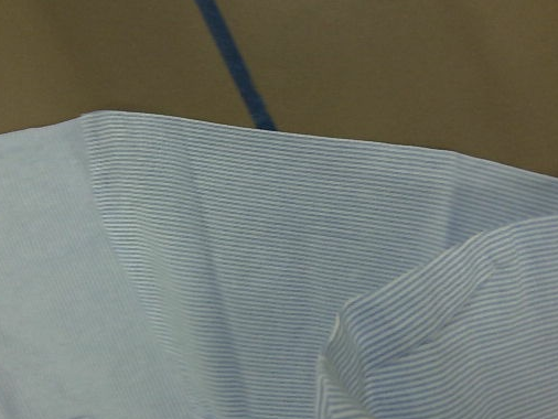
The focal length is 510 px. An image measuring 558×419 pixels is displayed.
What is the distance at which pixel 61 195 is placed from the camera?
0.300 meters

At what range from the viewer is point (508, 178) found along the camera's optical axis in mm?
260

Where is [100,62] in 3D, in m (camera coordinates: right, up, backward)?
(-0.103, 0.085, -0.292)

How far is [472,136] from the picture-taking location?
0.859 feet

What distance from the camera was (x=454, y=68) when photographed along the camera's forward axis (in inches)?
10.22

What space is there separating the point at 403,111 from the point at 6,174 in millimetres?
236

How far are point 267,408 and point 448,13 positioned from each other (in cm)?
23.7

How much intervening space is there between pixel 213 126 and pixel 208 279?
3.46 inches

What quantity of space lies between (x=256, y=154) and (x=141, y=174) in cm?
6.9

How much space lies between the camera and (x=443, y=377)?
9.65 inches

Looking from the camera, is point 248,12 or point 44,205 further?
point 44,205

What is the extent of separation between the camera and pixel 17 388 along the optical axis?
321 mm

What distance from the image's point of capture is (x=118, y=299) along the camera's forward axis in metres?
0.300

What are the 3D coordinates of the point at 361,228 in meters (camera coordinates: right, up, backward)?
(0.044, -0.010, -0.277)

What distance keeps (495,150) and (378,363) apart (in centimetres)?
12.2

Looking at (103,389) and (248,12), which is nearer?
(248,12)

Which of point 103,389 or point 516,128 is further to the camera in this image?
point 103,389

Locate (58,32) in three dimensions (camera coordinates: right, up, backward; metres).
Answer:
(-0.128, 0.103, -0.295)

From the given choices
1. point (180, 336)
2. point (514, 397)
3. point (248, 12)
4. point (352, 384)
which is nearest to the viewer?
point (352, 384)

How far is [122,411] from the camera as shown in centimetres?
30.9

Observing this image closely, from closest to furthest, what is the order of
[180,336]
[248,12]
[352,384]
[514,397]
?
[352,384]
[514,397]
[248,12]
[180,336]

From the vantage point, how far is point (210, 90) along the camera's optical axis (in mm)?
283
